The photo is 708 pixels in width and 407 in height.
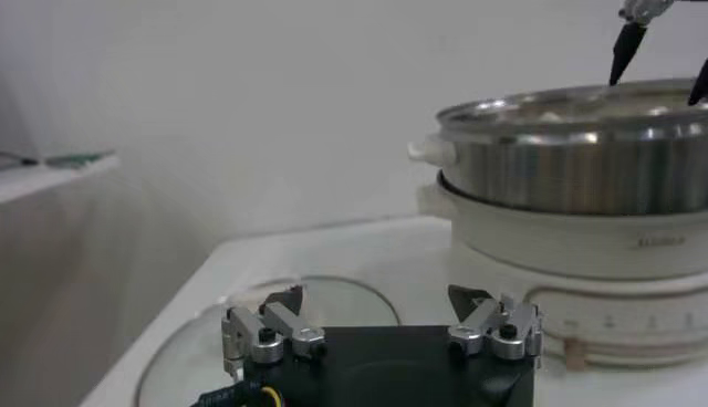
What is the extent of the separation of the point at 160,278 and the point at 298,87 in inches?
19.89

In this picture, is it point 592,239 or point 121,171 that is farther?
point 121,171

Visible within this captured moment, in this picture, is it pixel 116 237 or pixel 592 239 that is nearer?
pixel 592 239

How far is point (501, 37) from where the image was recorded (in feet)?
2.026

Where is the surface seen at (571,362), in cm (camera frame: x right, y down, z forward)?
(18.5, 13.4, 31.2)

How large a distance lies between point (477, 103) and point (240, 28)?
1.402 feet

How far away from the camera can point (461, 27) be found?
0.614 m

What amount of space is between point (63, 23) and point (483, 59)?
74.0cm

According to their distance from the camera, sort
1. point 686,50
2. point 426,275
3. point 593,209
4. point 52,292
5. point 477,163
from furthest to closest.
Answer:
point 52,292, point 686,50, point 426,275, point 477,163, point 593,209

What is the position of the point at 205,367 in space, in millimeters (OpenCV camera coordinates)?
(-165, 173, 390)

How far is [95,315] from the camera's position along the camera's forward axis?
81.7 cm

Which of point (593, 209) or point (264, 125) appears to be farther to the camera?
point (264, 125)

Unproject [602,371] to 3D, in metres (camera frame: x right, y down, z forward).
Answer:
(0.216, 0.145, 0.317)

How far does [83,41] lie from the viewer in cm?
64.2

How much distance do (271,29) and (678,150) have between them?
0.596 meters

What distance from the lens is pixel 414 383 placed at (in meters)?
0.136

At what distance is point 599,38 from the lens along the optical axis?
24.09 inches

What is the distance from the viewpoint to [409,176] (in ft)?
2.307

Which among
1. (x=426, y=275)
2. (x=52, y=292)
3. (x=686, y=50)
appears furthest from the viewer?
(x=52, y=292)

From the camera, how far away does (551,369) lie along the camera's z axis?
32.6 centimetres

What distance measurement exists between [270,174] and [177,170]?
18.5cm

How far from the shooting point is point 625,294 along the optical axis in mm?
284

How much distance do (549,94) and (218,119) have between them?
1.821 feet
